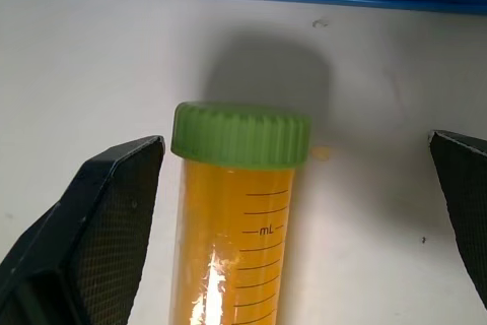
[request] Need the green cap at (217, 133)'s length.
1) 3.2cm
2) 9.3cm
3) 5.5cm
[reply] 1
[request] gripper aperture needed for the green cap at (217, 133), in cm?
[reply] 1.5cm
